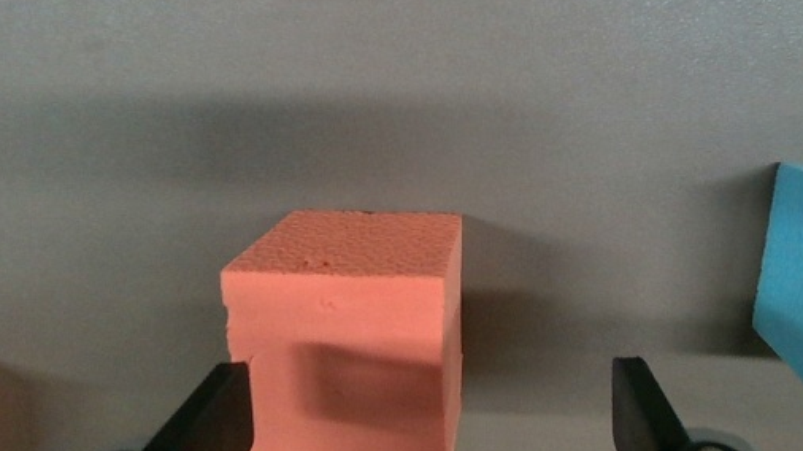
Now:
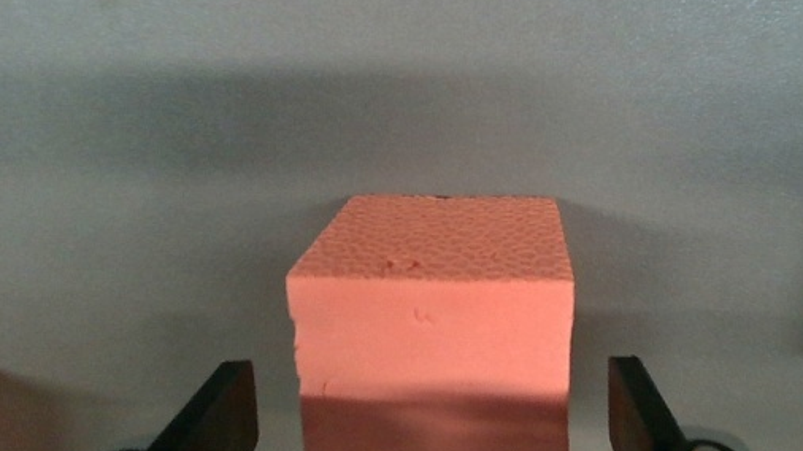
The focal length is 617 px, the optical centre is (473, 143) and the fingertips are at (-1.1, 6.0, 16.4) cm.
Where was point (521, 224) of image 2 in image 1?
[423, 234]
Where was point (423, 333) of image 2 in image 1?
[327, 317]
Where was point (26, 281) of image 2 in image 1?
[14, 281]
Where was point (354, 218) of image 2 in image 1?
[289, 228]
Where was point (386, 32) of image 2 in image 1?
[322, 74]
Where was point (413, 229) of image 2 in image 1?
[334, 237]
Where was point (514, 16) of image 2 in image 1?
[428, 63]
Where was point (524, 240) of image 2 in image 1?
[420, 247]
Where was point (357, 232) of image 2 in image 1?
[287, 239]
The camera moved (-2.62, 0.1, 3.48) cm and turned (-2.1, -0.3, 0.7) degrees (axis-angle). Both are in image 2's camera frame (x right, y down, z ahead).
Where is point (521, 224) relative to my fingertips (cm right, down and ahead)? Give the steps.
Match in image 1: (423, 234)
Lens distortion: small
With the camera's turn undone = (423, 234) rotated by (2.1, 0.3, -0.7) degrees = (427, 212)
Shift in x = 427 - 521 = -94 px
Pixels from centre = 427 - 473 = -46 px
Depth = (focal length * move right - pixels from centre * move ahead) / shift = (617 * (-2.62) - (-46) * 3.48) / (-94) = (-1616.54 - (-160.08)) / (-94) = -1456.46 / (-94) = 15.5 cm
Right of the camera = (x - centre x) * depth / focal length = (521 - 473) * 15.5 / 617 = 1.2 cm
Down from the camera = (y - centre y) * depth / focal length = (224 - 143) * 15.5 / 617 = 2.0 cm
Offset = (right, down, depth) - fingertips = (1.2, 2.0, 15.5) - (-1.1, 6.0, 16.4) = (2.3, -4.0, -0.9) cm
Between the fingers? no
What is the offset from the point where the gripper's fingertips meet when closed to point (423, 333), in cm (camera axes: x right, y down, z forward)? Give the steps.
Match in image 1: (327, 317)
Lens distortion: small
With the camera's turn undone = (327, 317) rotated by (2.1, 0.3, -0.7) degrees = (334, 294)
Shift in x = 334 - 423 = -89 px
Pixels from centre = 334 - 473 = -139 px
Depth = (focal length * move right - pixels from centre * move ahead) / shift = (617 * (-2.62) - (-139) * 3.48) / (-89) = (-1616.54 - (-483.72)) / (-89) = -1132.82 / (-89) = 12.7 cm
Right of the camera = (x - centre x) * depth / focal length = (423 - 473) * 12.7 / 617 = -1.0 cm
Down from the camera = (y - centre y) * depth / focal length = (333 - 143) * 12.7 / 617 = 3.9 cm
Offset = (right, down, depth) - fingertips = (-1.0, 3.9, 12.7) - (-1.1, 6.0, 16.4) = (0.1, -2.1, -3.7) cm
Between the fingers? no
